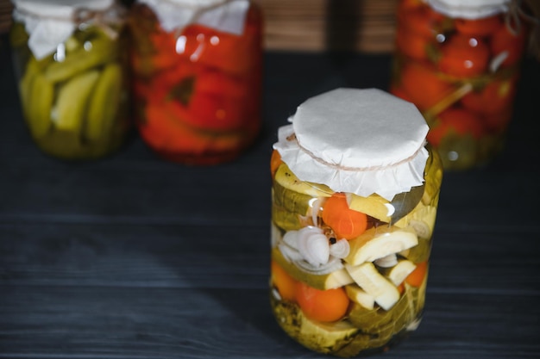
measured depth of the glass jar at (x=353, y=220):
0.694 m
distant one of the white paper lid at (x=356, y=143), the surface at (x=163, y=23):
the surface at (x=163, y=23)
spatial distance the white paper lid at (x=356, y=143) to the pickled cucumber at (x=312, y=277):
0.091 m
